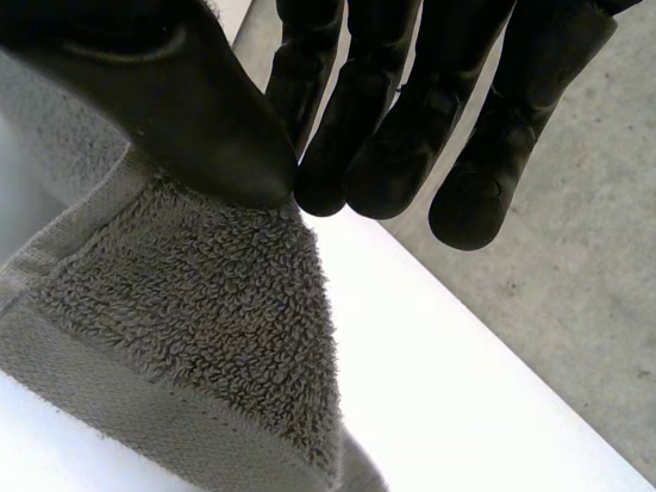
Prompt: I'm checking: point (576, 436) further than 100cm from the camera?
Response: no

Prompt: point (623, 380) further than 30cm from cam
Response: yes

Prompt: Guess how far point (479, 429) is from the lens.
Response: 53.3cm

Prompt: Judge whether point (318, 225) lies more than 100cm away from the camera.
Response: no

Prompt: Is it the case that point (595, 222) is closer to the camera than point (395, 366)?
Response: no

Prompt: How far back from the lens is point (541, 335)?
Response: 70.8cm

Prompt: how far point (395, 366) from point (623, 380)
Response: 34.9cm

